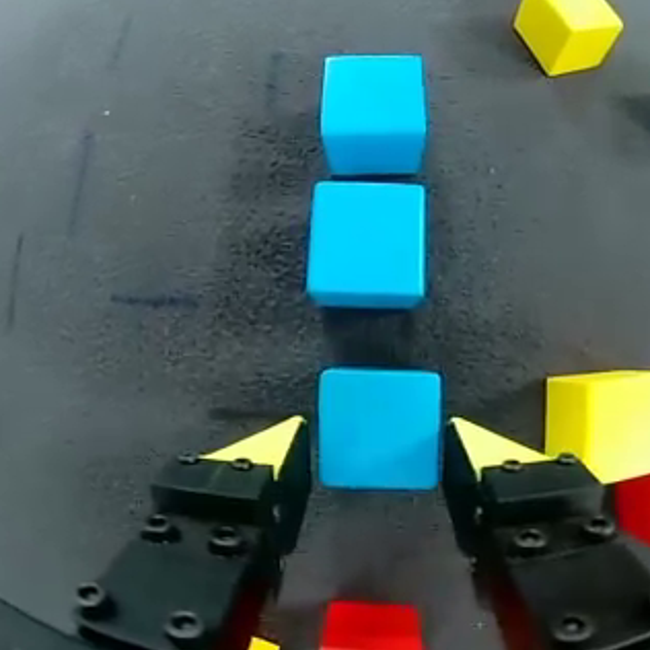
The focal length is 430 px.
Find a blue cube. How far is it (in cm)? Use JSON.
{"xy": [381, 416], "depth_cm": 10.1}
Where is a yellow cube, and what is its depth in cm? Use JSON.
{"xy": [568, 23], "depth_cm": 13.1}
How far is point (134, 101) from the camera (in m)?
0.16
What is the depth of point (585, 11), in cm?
13.3
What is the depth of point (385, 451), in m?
0.10
